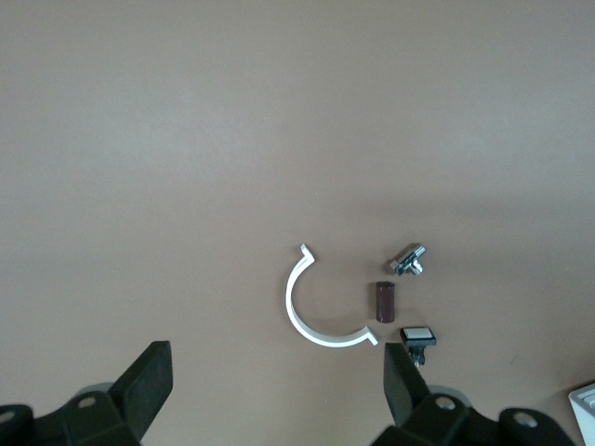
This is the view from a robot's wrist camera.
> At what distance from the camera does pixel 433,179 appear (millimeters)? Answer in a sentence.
The distance between the lens and pixel 433,179 is 560 mm.
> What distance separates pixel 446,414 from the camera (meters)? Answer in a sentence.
Relative to the camera, pixel 446,414 sits at a depth of 0.099 m.
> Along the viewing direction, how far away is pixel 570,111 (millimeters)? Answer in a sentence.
Seen from the camera, pixel 570,111 lies at a depth of 542 mm.
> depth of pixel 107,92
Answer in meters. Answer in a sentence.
Seen from the camera, pixel 107,92 lies at a depth of 0.538 m.
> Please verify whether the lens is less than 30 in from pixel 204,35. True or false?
true
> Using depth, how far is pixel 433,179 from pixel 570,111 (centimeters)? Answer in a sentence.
As the crow flies, pixel 433,179 to pixel 570,111 is 22.7 cm.
